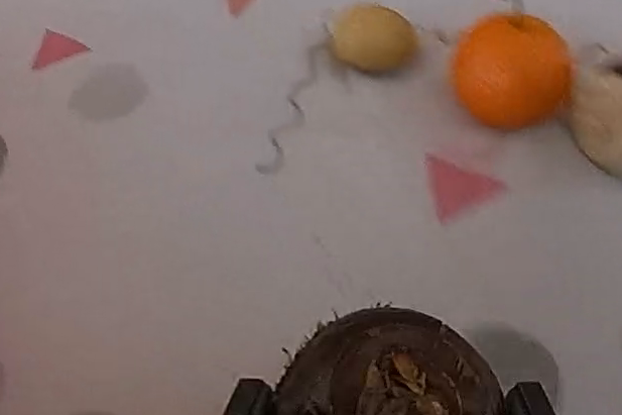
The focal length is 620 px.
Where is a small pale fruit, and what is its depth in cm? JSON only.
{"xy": [372, 37], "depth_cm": 20.8}
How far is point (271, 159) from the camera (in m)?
0.189
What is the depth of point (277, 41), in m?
0.225
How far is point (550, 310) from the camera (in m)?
0.164
